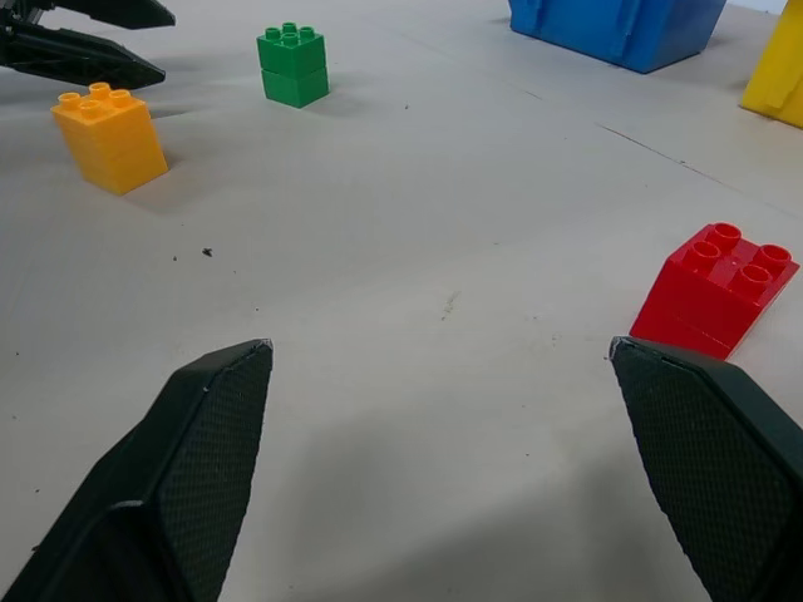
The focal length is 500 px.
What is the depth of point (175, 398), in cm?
7.0
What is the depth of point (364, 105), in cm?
32.9
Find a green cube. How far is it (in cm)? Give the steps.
Pixel: (291, 50)
Edges: (259, 50), (324, 50)
Apparent size = 324 - 259 = 65 px
Physical size ≈ 4.0 cm
Distance = focal length · physical size / apparent size = 500 · 4.0 / 65 = 30.8 cm
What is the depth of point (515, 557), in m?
0.117
